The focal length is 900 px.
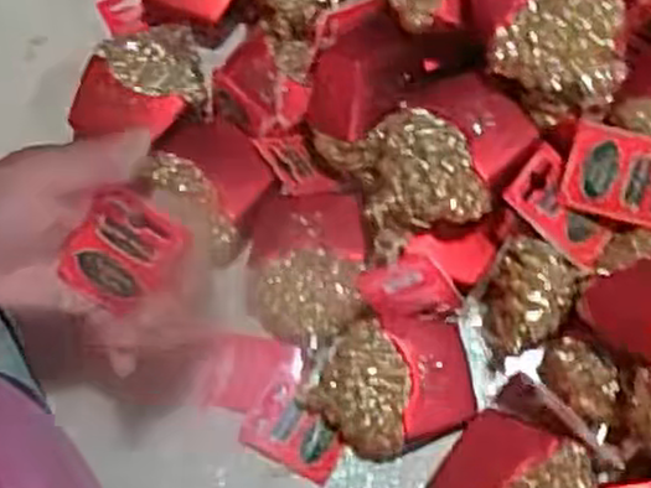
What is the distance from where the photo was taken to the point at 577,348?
50.1 cm

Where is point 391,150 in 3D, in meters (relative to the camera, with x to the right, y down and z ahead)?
(0.037, -0.052, 0.503)

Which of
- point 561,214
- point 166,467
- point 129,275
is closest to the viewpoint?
point 129,275

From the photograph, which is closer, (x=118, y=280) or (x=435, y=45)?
(x=118, y=280)

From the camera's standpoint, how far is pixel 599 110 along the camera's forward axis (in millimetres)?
479

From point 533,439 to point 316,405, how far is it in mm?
125

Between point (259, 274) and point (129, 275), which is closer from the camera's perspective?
point (129, 275)

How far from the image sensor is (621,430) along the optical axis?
1.608 ft

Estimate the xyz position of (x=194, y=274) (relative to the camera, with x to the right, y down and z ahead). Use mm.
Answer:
(-59, 14, 407)

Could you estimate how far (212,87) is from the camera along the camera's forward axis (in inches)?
22.30

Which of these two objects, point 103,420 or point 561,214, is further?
point 103,420

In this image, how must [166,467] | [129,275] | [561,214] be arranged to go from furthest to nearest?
[166,467]
[561,214]
[129,275]

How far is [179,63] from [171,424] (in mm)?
224

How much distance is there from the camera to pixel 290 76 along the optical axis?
56.0 cm

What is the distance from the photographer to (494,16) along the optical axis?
472 mm

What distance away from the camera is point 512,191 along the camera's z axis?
477 mm

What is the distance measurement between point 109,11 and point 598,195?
1.185 ft

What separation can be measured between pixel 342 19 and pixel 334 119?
60mm

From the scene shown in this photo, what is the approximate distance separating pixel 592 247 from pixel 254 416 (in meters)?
0.222

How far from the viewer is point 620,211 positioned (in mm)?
478

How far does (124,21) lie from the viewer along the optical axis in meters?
0.631

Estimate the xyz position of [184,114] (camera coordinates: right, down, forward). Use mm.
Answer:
(-89, -82, 571)

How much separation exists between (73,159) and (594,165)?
26.6cm
